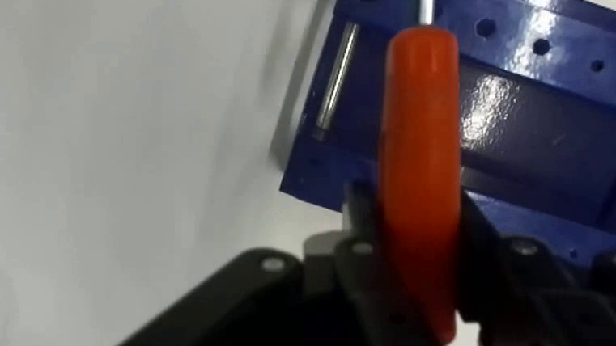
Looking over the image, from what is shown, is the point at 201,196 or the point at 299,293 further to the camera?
the point at 201,196

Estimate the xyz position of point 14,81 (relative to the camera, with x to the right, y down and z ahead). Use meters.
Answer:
(-0.154, -0.048, 0.317)

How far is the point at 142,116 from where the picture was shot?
317 mm

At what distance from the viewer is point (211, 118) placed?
1.039 ft

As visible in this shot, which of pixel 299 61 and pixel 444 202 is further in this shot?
pixel 299 61

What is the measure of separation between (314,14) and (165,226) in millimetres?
140

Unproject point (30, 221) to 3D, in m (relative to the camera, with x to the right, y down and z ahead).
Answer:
(-0.156, 0.027, 0.332)

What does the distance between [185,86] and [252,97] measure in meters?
0.035

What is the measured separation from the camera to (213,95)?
1.033ft

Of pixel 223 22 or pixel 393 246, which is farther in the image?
pixel 223 22

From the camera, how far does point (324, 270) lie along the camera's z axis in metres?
0.127

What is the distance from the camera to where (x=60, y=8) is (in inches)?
12.13

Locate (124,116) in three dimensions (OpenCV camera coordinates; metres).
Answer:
(-0.097, -0.030, 0.317)

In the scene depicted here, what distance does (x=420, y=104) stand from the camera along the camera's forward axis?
0.492ft

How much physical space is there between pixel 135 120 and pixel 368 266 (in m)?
0.231

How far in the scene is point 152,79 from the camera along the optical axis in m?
0.313

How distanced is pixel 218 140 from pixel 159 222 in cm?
5.8

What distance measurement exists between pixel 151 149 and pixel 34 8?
92mm

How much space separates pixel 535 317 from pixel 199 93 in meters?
0.245

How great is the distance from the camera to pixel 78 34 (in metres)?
0.310

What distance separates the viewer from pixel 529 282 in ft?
0.365
